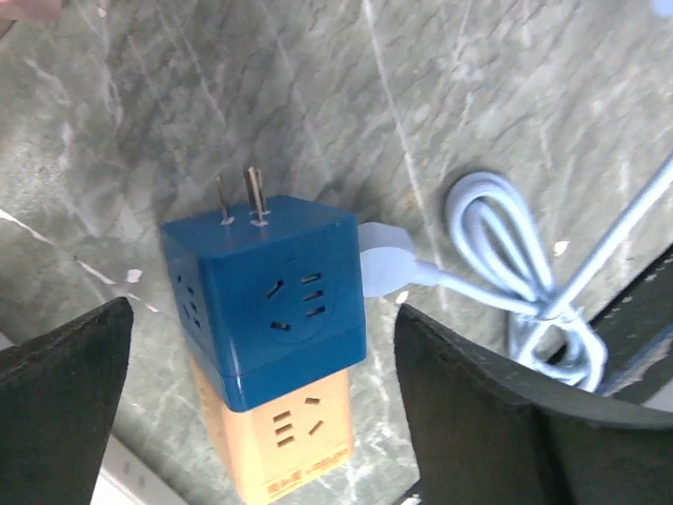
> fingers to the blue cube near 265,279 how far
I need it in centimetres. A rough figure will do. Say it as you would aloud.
one centimetre
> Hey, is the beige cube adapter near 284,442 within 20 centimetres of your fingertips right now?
yes
